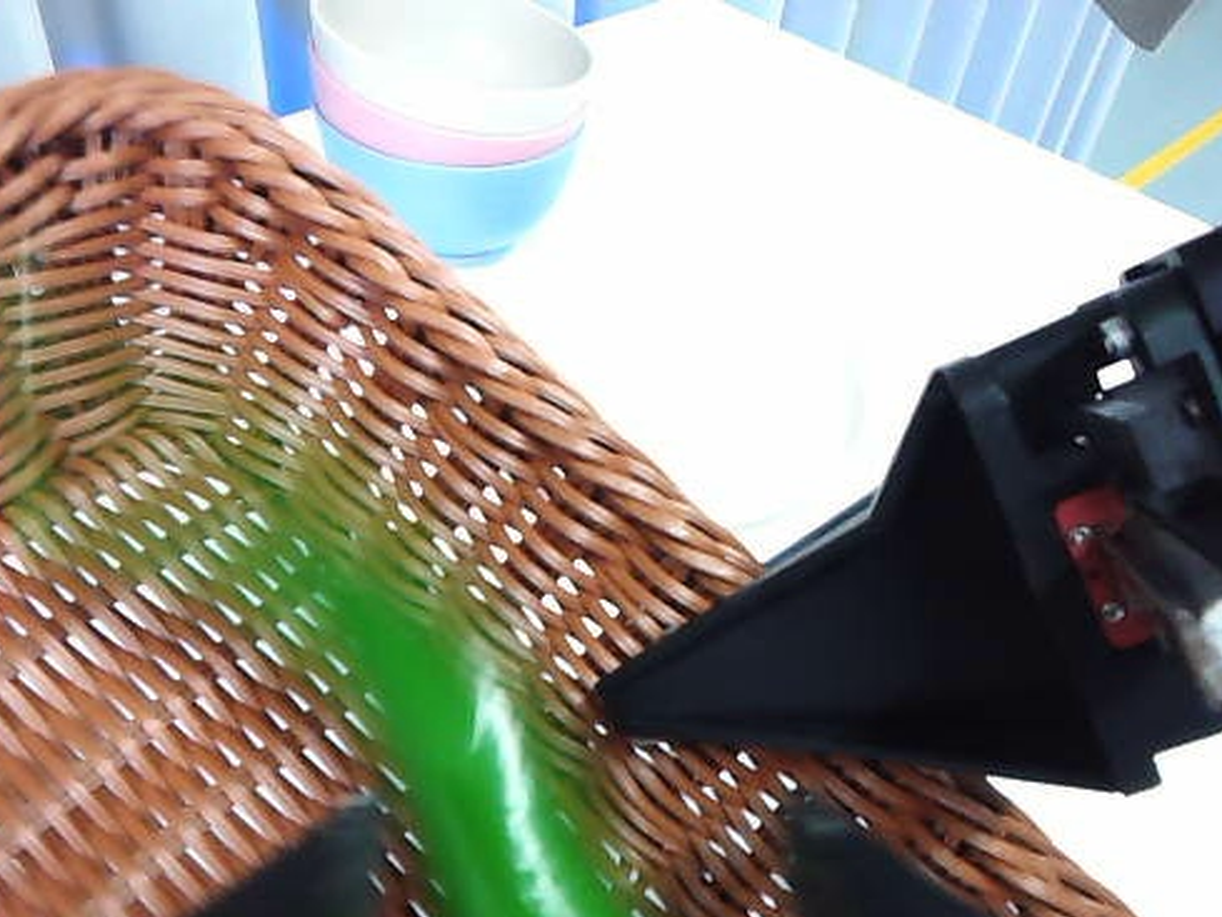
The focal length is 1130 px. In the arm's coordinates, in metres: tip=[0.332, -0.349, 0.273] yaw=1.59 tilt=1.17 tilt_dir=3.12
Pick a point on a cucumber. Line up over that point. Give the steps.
Cucumber: pixel (493, 853)
Where the gripper would land: below the picture
Gap right in the picture ≈ -0.010 m
Gap up in the picture ≈ 0.055 m
Picture right, in the arm's axes = (cos(yaw), sin(yaw)) = (cos(1.59), sin(1.59)) = (-0.019, 1.000)
Picture up, in the arm's axes = (-sin(yaw), cos(yaw)) = (-1.000, -0.019)
Move = gap right × picture right + gap up × picture up = -0.010 × (-0.019, 1.000) + 0.055 × (-1.000, -0.019) = (-0.055, -0.011) m
Target = tip + move = (0.332, -0.349) + (-0.055, -0.011) = (0.277, -0.360) m
Length of the move = √((-0.055)² + (-0.011)²) = 0.056 m
Lined up before the move (within 0.02 m)? 0.056 ≥ 0.02, so no
